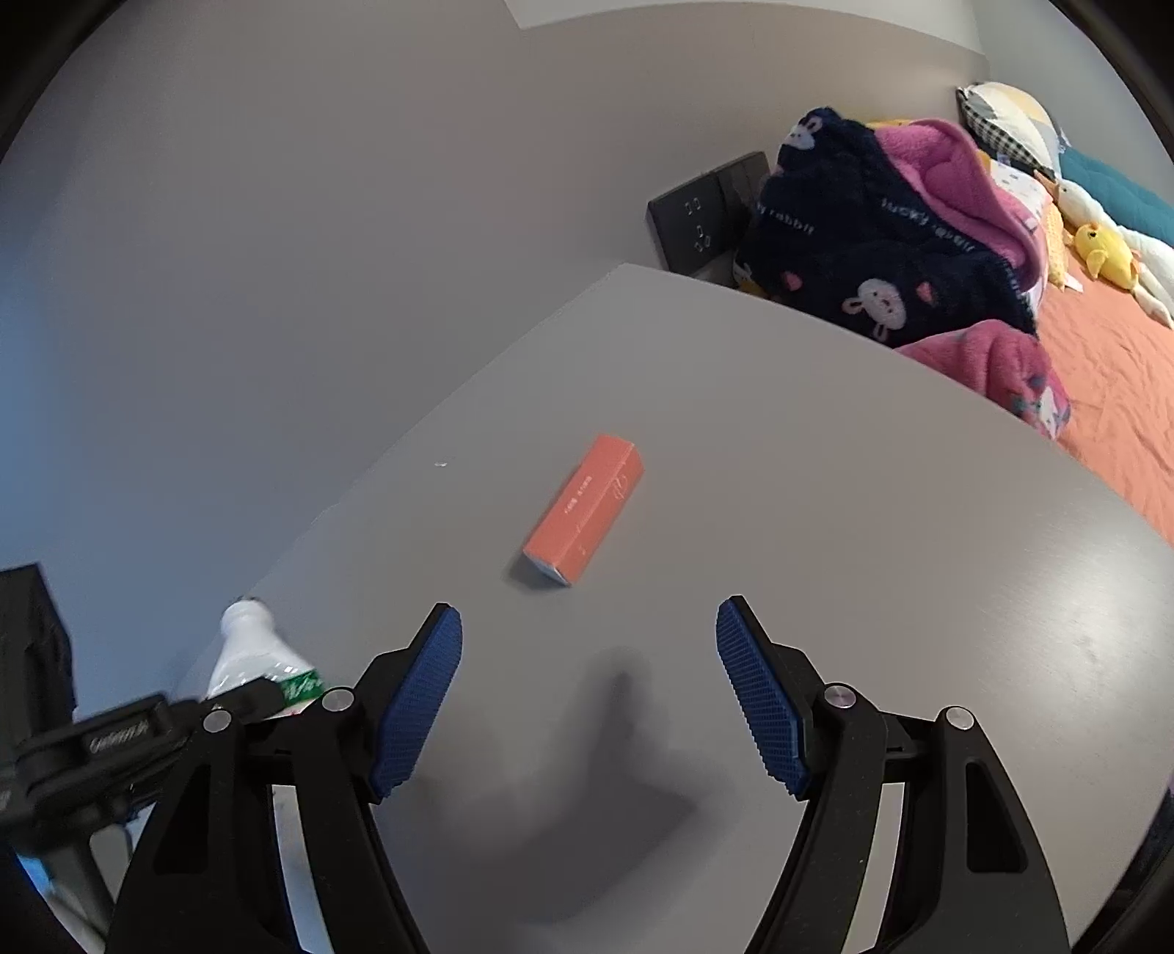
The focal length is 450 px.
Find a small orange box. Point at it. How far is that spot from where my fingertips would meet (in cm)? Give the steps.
Where the fingertips would meet: at (592, 618), depth ≈ 12.9 cm
Small orange box: at (588, 507), depth ≈ 18.5 cm
Forward = object depth - fingertip depth = 18.5 - 12.9 = 5.6 cm
Right of the fingertips ≈ -0.1 cm
Down from the fingertips ≈ -3.1 cm
Distance = √(forward² + right² + down²) = √(5.6² + (-0.1)² + (-3.1)²) = 6.4 cm
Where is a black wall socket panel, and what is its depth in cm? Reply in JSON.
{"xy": [698, 213], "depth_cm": 34.2}
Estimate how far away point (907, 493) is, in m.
0.154
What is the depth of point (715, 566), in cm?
17.1
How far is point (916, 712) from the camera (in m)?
0.110
